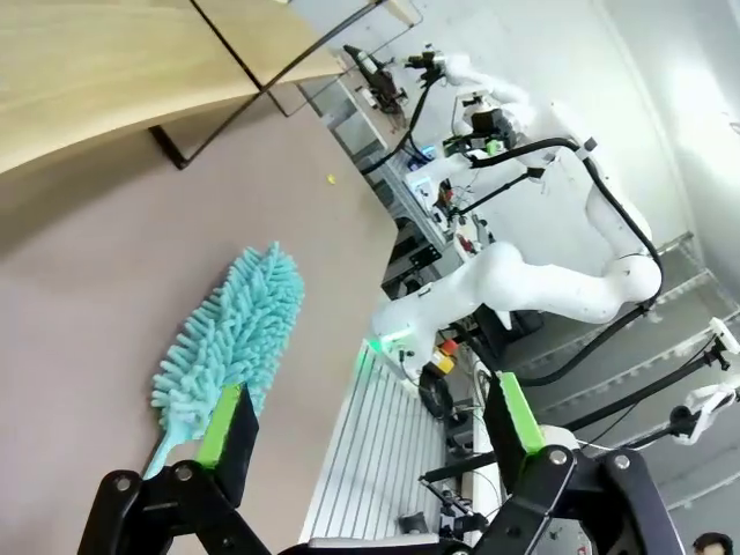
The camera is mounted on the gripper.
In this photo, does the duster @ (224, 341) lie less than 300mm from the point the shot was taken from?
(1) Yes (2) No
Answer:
(2) No
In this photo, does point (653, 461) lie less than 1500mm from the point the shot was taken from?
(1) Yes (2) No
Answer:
(2) No
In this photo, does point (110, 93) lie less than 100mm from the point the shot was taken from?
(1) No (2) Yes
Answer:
(1) No
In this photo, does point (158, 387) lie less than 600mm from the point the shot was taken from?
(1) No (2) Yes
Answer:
(2) Yes
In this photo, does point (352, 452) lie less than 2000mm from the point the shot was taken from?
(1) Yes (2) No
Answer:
(1) Yes
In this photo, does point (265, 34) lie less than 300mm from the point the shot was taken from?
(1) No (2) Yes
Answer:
(1) No
